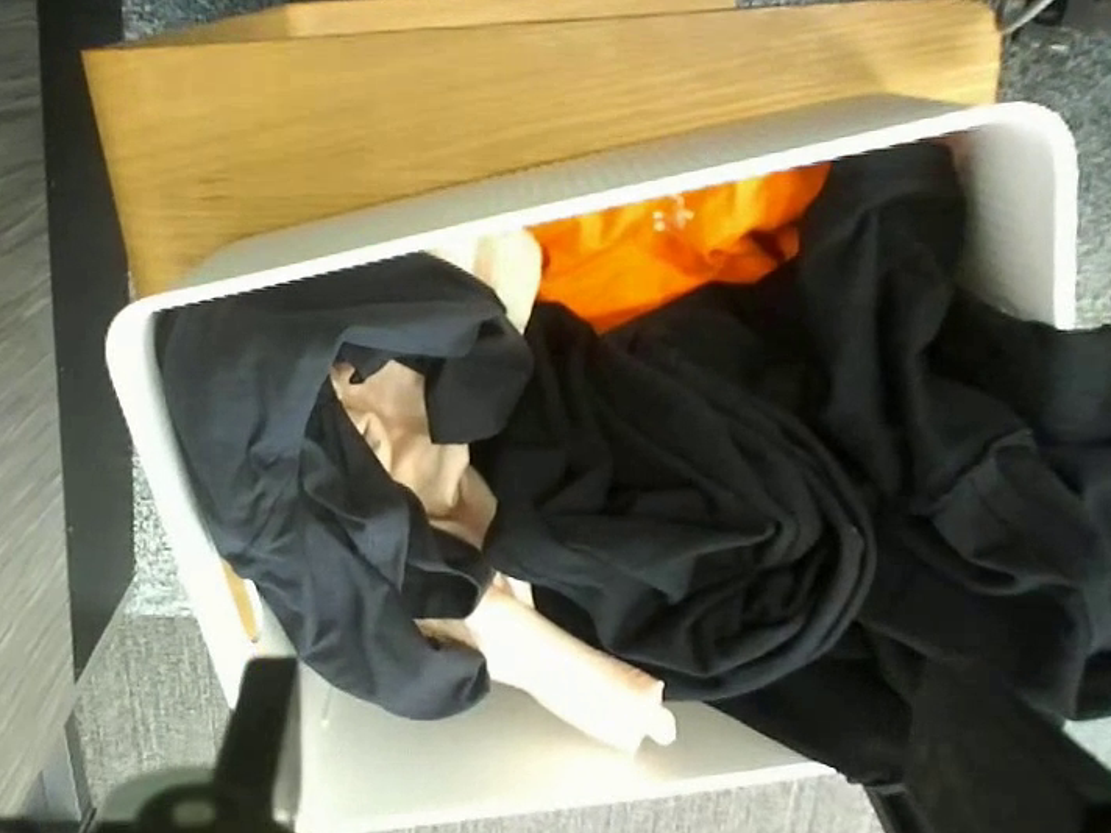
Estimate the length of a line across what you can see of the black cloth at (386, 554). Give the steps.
Physical size ≈ 21.0 cm
Edges: (323, 275), (424, 717)
Apparent size = √((424 − 323)² + (717 − 275)²) = 453 px
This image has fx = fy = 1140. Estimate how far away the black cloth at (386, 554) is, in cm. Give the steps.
Depth = focal length × physical size / apparent size = 1140 × 21.0 / 453 = 52.8 cm
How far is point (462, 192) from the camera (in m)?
0.557
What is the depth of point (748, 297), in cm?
53.5
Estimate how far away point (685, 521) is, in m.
0.481
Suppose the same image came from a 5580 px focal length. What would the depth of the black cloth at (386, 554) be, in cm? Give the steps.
Depth = focal length × physical size / apparent size = 5580 × 21.0 / 453 = 258.7 cm
